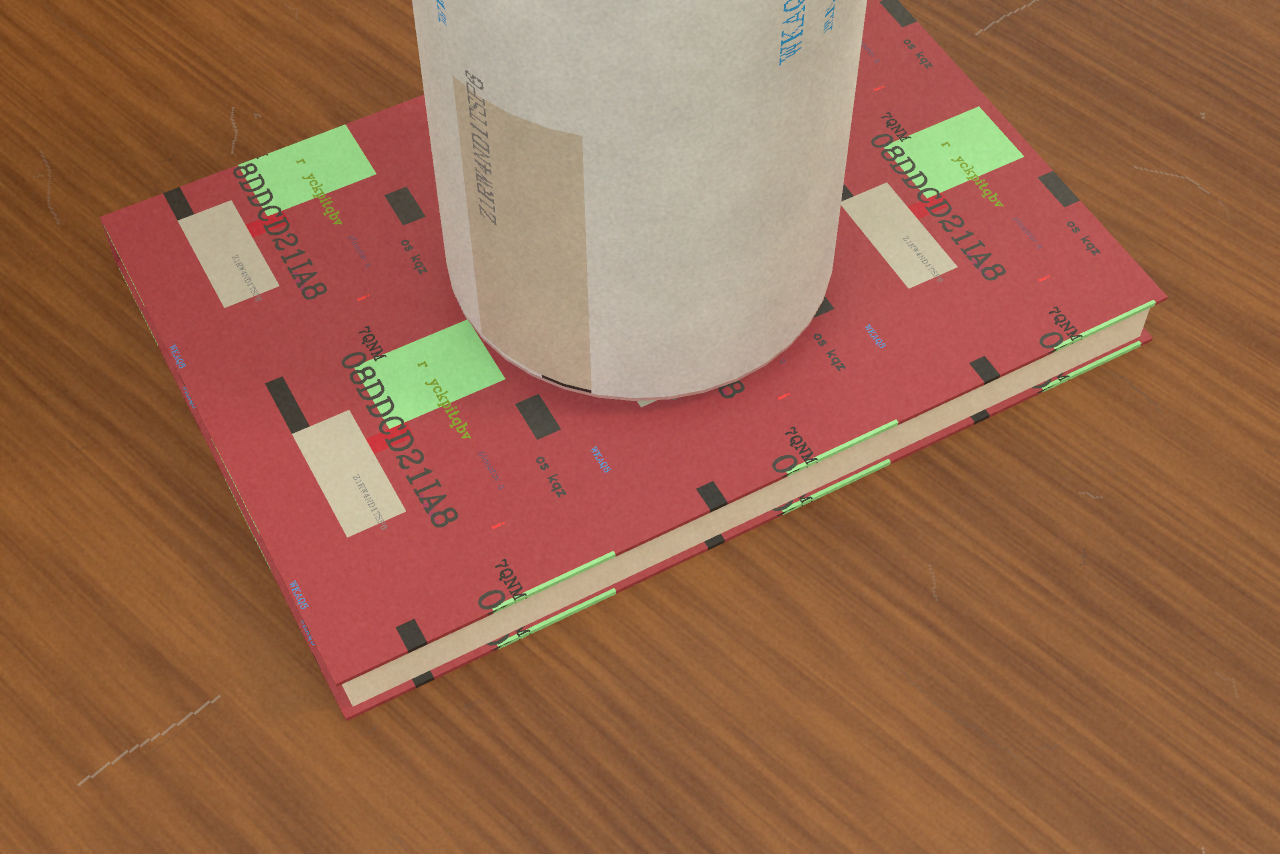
A string stretched from the surface at 1004,266 to the surface at 1079,320 would measure 0.7 inches.
Measured in 3D, the distance from the surface at 444,173 to the surface at 391,272 is 1.8 inches.
The distance between the lens and the surface at 391,272 is 14.3 inches.
